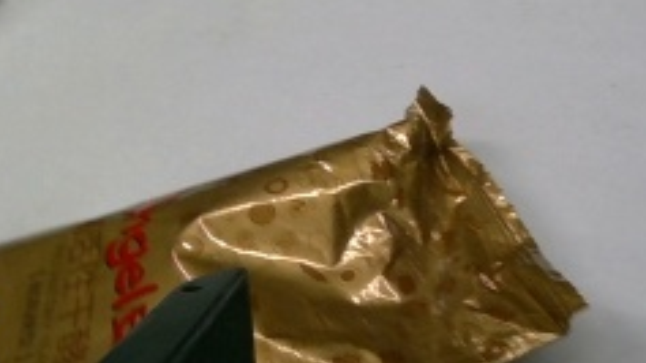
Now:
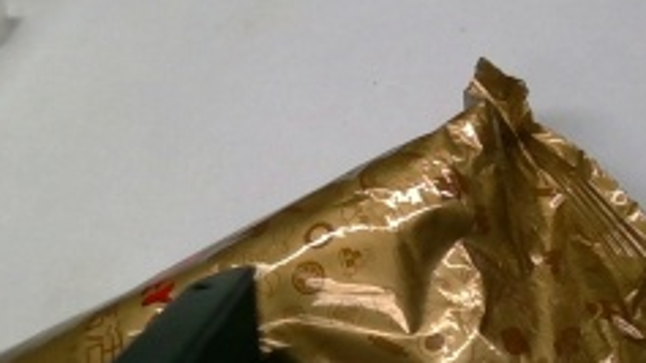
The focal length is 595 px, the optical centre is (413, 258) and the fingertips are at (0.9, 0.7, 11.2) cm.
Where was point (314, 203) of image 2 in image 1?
[277, 166]
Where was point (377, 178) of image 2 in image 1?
[328, 155]
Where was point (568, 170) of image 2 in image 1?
[470, 177]
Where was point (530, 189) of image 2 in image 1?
[441, 187]
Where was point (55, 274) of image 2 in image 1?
[18, 212]
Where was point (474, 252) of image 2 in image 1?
[390, 221]
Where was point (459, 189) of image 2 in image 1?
[387, 173]
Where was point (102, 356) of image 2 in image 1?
[83, 252]
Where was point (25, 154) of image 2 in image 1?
out of view
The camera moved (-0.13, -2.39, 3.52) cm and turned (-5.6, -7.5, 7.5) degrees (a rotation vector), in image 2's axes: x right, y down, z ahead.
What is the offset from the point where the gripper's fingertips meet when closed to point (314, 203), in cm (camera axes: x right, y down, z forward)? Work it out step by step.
In image 1: (277, 166)
Lens distortion: small
Without the rotation = (277, 166) rotated by (5.6, 7.5, -7.5) degrees = (341, 122)
Disparity in y = 122 - 203 = -81 px
Pixels from centre = 122 - 258 = -136 px
Depth = (focal length · move down - pixels from centre · move ahead) / disparity = (595 · (-2.39) - (-136) · 3.52) / (-81) = (-1422.05 - (-478.72)) / (-81) = -943.33 / (-81) = 11.6 cm
Right of the camera = (x - centre x) · depth / focal length = (314 - 413) · 11.6 / 595 = -1.9 cm
Down from the camera = (y - centre y) · depth / focal length = (203 - 258) · 11.6 / 595 = -1.1 cm
From the fingertips = (right, down, depth) - fingertips = (-1.9, -1.1, 11.6) - (0.9, 0.7, 11.2) = (-2.8, -1.8, 0.4) cm
Between the fingers? maybe
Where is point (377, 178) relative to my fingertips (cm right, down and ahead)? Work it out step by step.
In image 1: (328, 155)
Lens distortion: small
Without the rotation = (328, 155) rotated by (5.6, 7.5, -7.5) degrees = (389, 103)
Disparity in y = 103 - 178 = -75 px
Pixels from centre = 103 - 258 = -155 px
Depth = (focal length · move down - pixels from centre · move ahead) / disparity = (595 · (-2.39) - (-155) · 3.52) / (-75) = (-1422.05 - (-545.6)) / (-75) = -876.45 / (-75) = 11.7 cm
Right of the camera = (x - centre x) · depth / focal length = (377 - 413) · 11.7 / 595 = -0.7 cm
Down from the camera = (y - centre y) · depth / focal length = (178 - 258) · 11.7 / 595 = -1.6 cm
From the fingertips = (right, down, depth) - fingertips = (-0.7, -1.6, 11.7) - (0.9, 0.7, 11.2) = (-1.6, -2.3, 0.5) cm
Between the fingers? no
